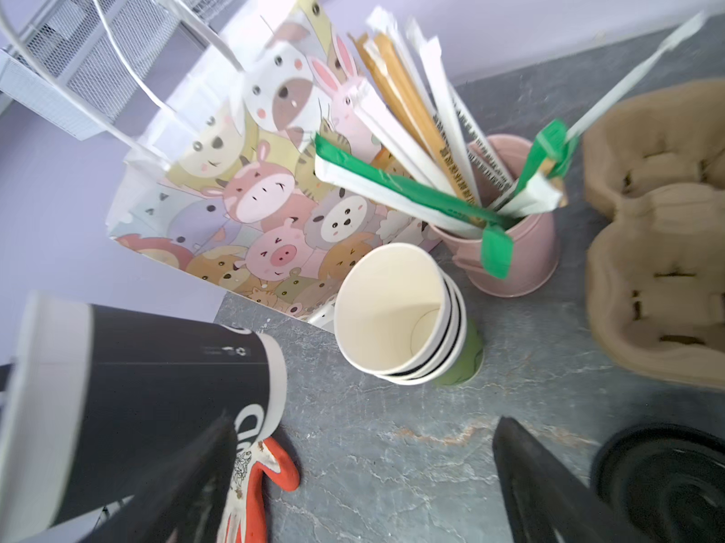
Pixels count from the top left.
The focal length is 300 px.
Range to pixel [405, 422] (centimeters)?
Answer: 31.5 centimeters
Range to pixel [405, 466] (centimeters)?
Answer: 29.9 centimeters
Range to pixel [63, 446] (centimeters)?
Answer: 8.7 centimeters
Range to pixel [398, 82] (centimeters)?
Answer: 18.6 centimeters
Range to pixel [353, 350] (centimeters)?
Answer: 20.7 centimeters
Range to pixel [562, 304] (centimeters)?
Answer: 27.7 centimeters
